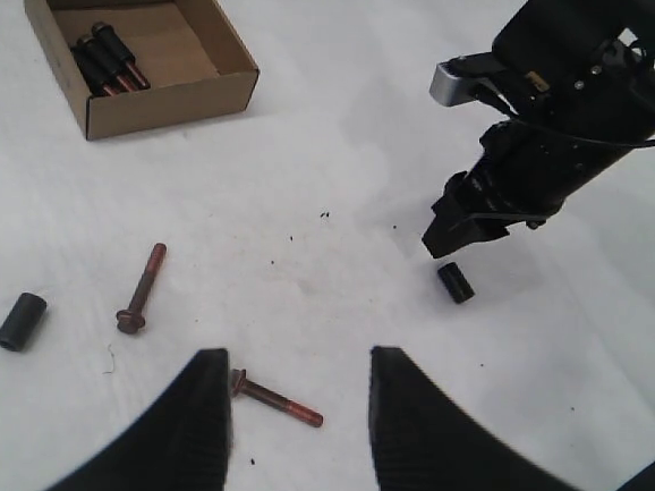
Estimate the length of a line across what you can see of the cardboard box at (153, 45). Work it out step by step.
Real size: about 15.9 cm
Endpoints: (51, 65), (233, 31)
Size in pixels = sqrt((233 - 51)^2 + (65 - 31)^2) = 185 px
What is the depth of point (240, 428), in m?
0.38
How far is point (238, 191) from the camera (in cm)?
48.1
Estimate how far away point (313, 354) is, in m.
0.43
